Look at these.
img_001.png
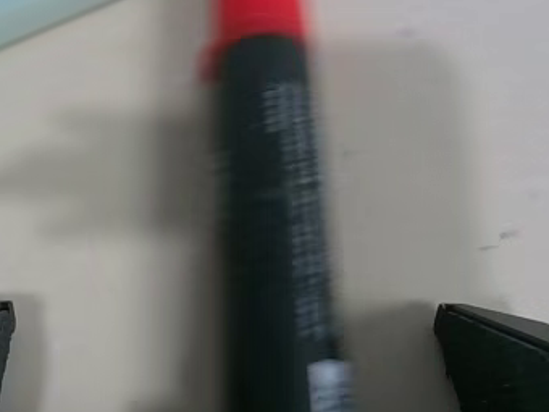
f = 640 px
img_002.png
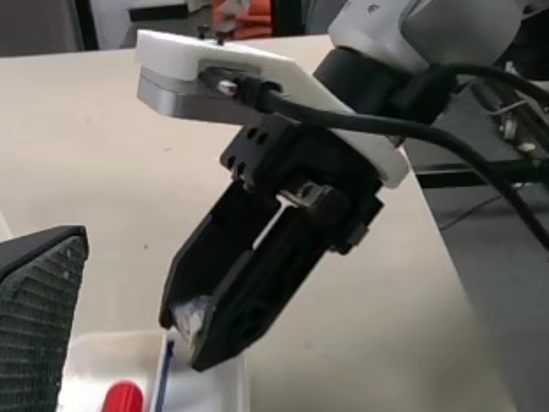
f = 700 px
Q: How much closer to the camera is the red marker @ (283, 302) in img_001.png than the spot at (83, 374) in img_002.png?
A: 8 inches
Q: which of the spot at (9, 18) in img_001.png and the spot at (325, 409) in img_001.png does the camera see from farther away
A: The spot at (9, 18) in img_001.png
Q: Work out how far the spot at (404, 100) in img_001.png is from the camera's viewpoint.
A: 5 inches
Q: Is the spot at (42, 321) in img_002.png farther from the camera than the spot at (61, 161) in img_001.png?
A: No
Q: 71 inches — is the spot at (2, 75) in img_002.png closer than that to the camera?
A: Yes
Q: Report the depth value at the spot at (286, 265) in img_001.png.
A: 4 inches
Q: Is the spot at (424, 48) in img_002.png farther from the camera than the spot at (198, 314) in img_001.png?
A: Yes
